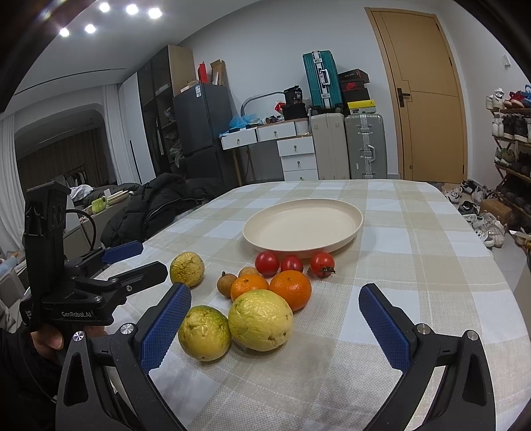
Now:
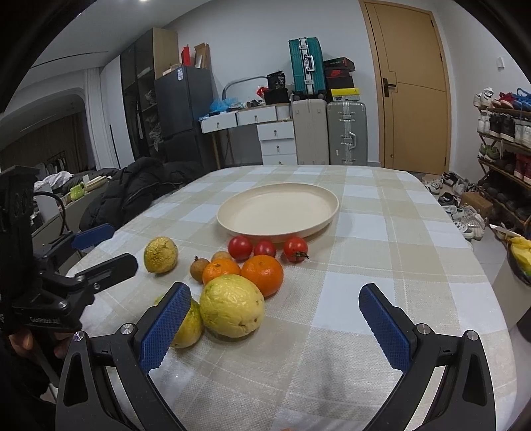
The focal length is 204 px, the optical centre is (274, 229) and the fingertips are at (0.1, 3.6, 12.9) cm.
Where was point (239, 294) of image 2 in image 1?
[269, 308]
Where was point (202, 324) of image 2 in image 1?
[230, 338]
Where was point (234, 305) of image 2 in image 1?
[264, 320]
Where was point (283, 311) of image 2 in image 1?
[311, 325]
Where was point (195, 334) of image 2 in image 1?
[222, 348]
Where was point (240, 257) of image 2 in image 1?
[267, 273]
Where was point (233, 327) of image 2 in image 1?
[262, 340]
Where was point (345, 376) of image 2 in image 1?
[371, 388]
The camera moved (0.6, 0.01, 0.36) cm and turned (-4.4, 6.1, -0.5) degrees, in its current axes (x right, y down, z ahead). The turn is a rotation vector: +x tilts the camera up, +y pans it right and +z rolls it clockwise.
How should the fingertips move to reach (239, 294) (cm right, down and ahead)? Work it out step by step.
In image 1: (269, 308)
Lens distortion: small
Corrected for the turn = (269, 308) rotated by (4.4, -6.1, 0.5) degrees = (247, 291)
Parallax in x = 247 − 239 = 8 px, too small to triangulate
Depth by eye ≈ 14.1 cm
Right of the camera ≈ -2.6 cm
Down from the camera ≈ 4.7 cm
From the fingertips = (right, down, depth) − fingertips = (-2.6, 4.7, 14.1) − (0.1, 3.6, 12.9) = (-2.7, 1.1, 1.2) cm
Between the fingers? maybe
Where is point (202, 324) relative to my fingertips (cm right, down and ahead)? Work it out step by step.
In image 1: (230, 338)
Lens distortion: too large to triangulate
Depth by eye ≈ 15.3 cm
Right of the camera ≈ -6.1 cm
Down from the camera ≈ 8.1 cm
From the fingertips = (right, down, depth) − fingertips = (-6.1, 8.1, 15.3) − (0.1, 3.6, 12.9) = (-6.2, 4.5, 2.4) cm
Between the fingers? no
